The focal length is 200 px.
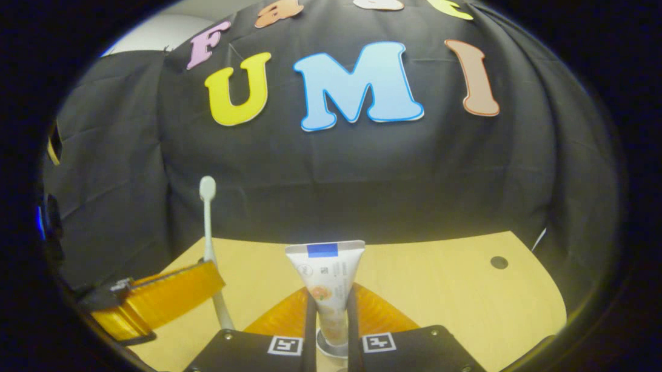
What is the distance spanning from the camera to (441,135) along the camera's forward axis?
1.471 ft

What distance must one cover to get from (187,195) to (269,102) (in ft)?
1.86

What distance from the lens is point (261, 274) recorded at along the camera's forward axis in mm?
405

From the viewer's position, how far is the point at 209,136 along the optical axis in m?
0.64

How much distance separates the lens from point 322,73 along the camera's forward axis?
51.3cm

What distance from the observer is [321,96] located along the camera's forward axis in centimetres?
53.2

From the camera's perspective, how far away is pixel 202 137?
0.64 metres

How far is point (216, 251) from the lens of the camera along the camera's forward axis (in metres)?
0.51

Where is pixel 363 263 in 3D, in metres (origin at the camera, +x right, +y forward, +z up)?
(0.077, 0.416, -0.205)

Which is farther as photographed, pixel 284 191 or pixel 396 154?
pixel 284 191

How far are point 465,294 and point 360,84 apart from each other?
2.093 ft

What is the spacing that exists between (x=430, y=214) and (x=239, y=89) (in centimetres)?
82.3

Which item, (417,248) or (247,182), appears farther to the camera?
(247,182)

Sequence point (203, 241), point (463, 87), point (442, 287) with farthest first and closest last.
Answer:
point (203, 241) > point (463, 87) > point (442, 287)

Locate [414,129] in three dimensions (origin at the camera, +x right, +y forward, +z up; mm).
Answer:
(222, 469, 175)

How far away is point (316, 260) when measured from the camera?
0.11m

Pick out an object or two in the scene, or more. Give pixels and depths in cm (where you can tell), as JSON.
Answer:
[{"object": "toothbrush", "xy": [207, 222]}, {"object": "wooden desktop", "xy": [456, 295], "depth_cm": 25.9}]

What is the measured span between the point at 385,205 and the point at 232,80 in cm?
77.6
